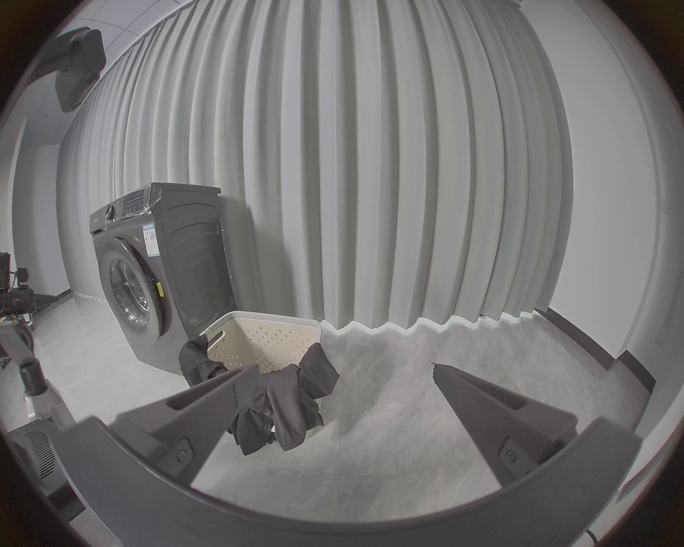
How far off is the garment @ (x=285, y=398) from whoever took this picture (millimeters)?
340mm

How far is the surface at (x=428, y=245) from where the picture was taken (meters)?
0.924m

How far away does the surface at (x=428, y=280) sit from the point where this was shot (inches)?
40.6in

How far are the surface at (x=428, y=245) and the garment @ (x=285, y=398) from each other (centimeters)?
92.2cm

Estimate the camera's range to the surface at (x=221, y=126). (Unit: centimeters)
70.1cm

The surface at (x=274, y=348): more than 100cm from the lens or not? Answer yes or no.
no

